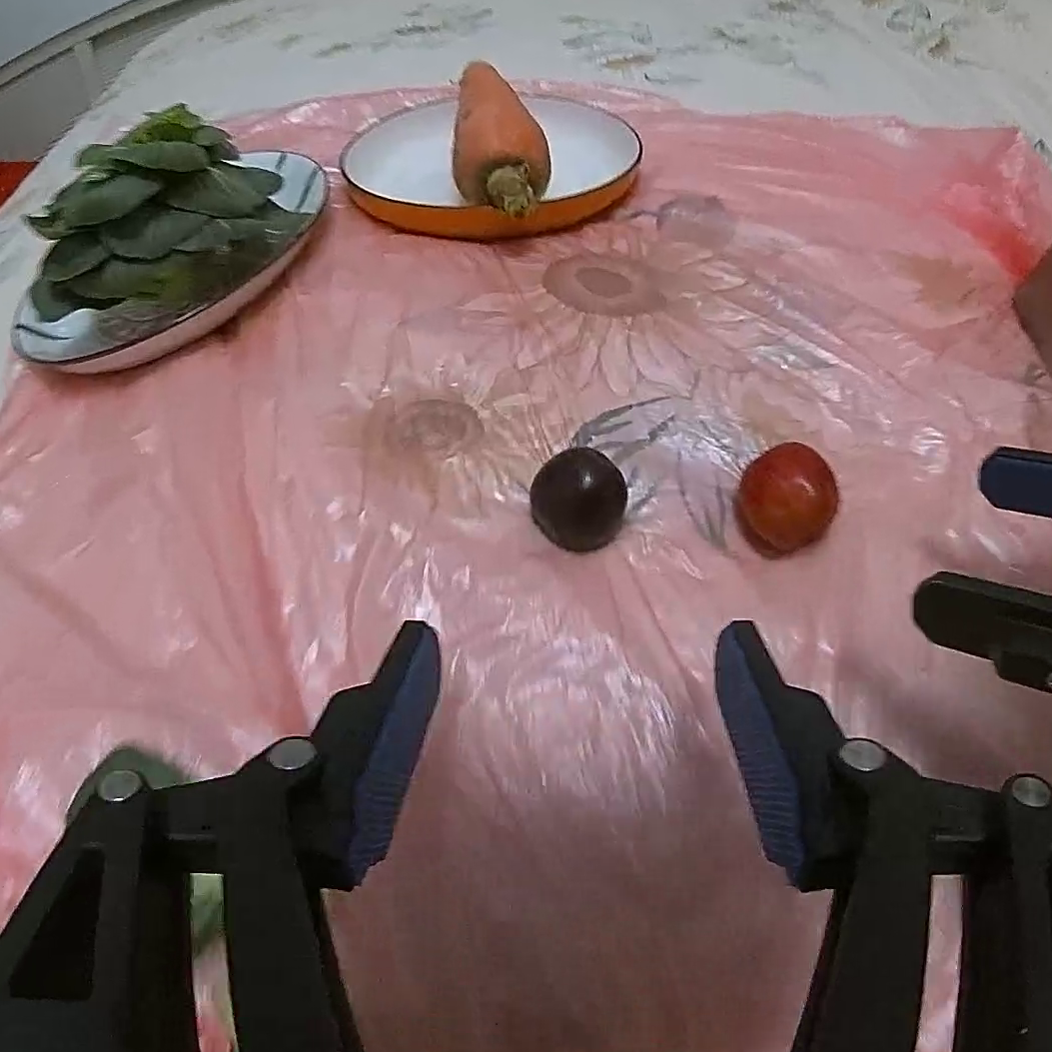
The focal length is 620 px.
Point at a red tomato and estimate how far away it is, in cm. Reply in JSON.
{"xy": [788, 499], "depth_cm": 17.6}
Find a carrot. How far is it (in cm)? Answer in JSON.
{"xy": [500, 147], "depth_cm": 25.3}
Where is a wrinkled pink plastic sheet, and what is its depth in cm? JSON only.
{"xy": [172, 552], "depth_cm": 16.1}
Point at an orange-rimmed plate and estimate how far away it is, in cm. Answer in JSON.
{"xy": [400, 160], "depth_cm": 30.4}
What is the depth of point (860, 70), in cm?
56.5
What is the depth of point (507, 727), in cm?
14.8
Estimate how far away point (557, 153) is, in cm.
32.2
